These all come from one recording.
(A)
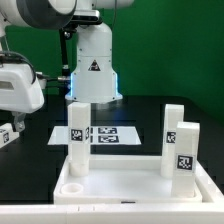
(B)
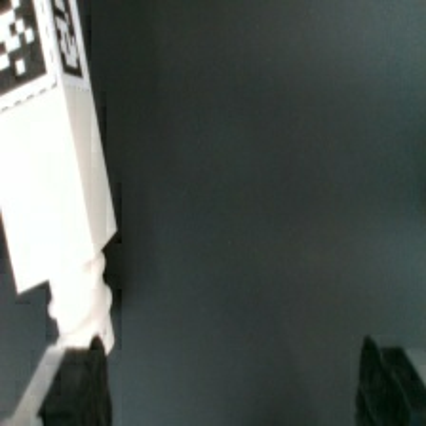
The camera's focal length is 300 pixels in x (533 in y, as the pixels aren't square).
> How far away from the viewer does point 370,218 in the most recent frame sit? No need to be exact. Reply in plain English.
It's about 15 centimeters away.
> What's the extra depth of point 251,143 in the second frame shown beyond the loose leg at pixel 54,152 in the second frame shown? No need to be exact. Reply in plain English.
by 3 centimeters
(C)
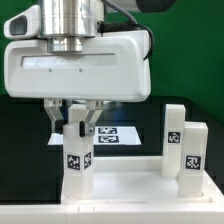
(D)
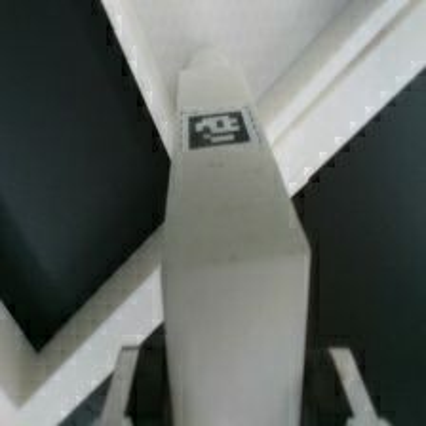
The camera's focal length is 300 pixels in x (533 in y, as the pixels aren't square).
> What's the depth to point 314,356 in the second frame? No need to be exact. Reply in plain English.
Somewhere near 15 centimeters.
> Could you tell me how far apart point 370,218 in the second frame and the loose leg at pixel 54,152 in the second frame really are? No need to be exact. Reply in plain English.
The distance is about 14 centimeters.
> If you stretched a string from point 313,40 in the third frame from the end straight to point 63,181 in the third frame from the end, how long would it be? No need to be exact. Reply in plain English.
Around 11 centimeters, point to point.
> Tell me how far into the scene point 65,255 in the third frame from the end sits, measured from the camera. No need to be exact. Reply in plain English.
Approximately 12 centimeters.
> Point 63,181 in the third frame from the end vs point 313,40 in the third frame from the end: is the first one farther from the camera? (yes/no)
no
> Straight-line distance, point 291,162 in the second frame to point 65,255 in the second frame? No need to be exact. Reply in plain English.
Approximately 10 centimeters.
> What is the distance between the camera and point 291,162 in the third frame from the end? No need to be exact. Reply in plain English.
I'd estimate 14 centimeters.
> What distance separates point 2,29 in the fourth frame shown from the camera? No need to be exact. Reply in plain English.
I'd say 17 centimeters.
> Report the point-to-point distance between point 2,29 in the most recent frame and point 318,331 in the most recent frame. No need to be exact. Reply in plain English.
Just about 24 centimeters.
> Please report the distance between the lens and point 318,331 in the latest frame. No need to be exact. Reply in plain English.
Looks like 24 centimeters.
